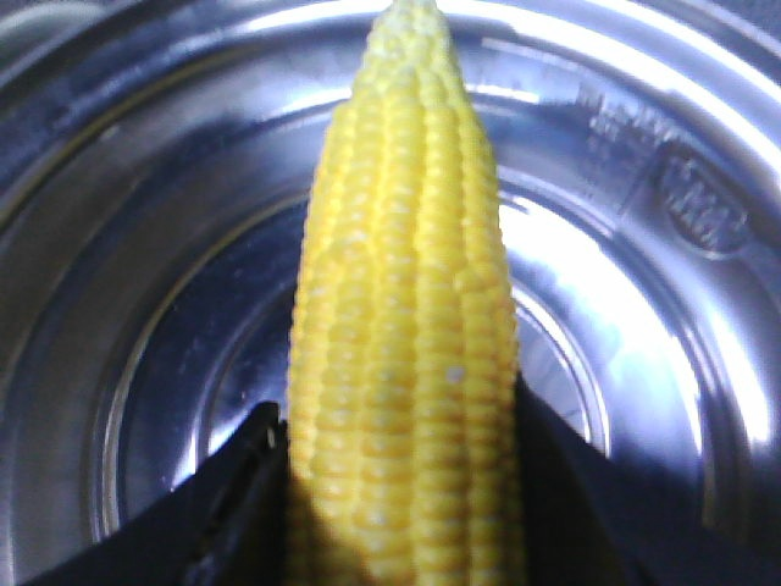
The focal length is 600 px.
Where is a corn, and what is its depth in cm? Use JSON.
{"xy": [405, 491], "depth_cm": 8.0}
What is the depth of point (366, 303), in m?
0.09
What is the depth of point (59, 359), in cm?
17.0
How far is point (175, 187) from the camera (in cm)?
17.6
